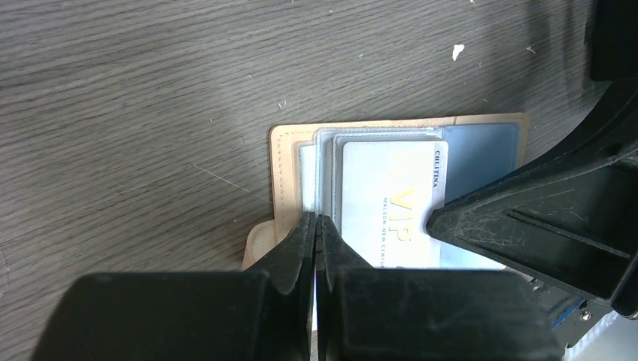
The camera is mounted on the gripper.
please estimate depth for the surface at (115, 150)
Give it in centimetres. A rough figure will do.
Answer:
~11 cm.
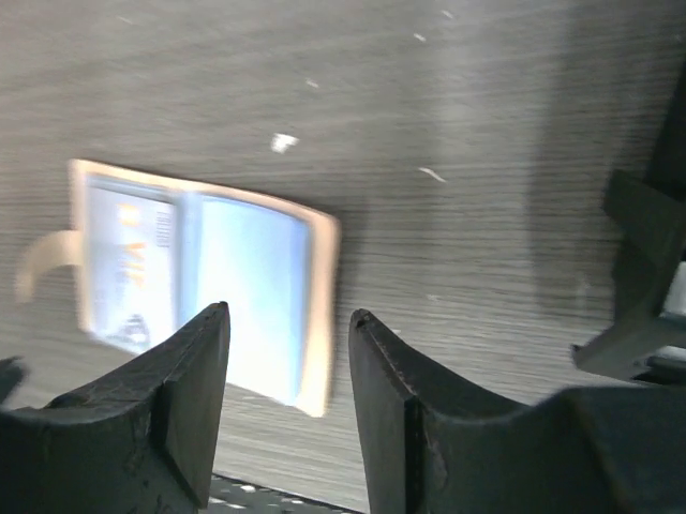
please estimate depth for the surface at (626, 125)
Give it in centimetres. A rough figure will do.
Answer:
~16 cm.
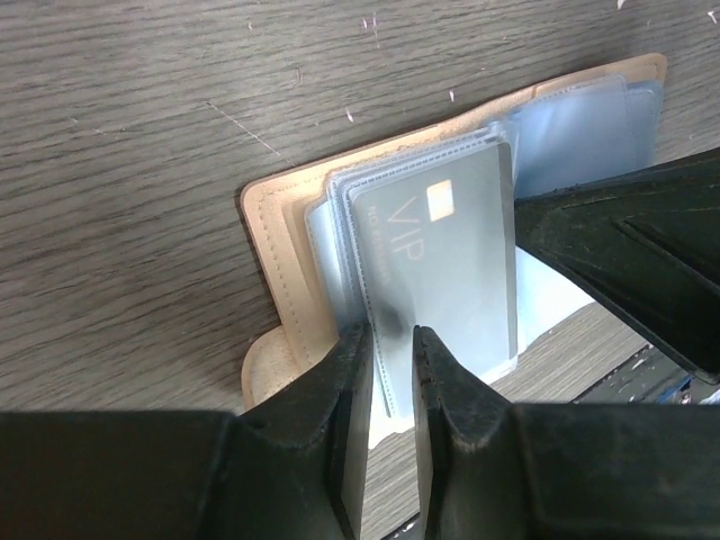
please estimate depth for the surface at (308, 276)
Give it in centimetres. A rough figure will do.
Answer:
~14 cm.
